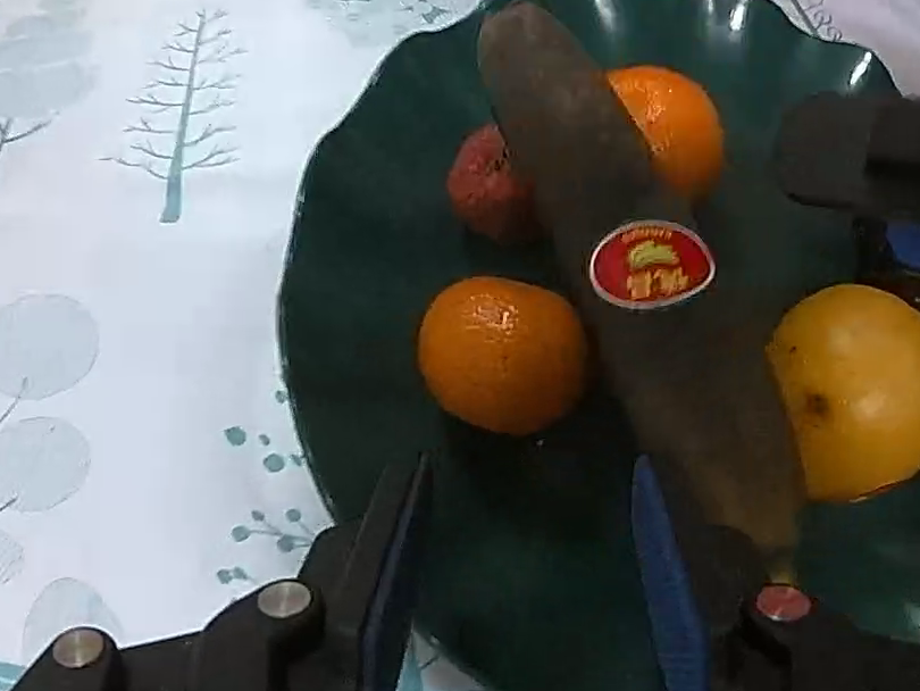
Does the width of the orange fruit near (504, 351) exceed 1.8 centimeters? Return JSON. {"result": true}
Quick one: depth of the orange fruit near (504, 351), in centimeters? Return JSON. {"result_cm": 14.7}
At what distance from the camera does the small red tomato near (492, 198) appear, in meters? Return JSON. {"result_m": 0.183}
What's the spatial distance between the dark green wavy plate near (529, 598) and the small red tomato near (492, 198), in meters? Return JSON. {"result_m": 0.101}
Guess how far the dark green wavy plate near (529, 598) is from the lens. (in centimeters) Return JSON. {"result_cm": 14.7}
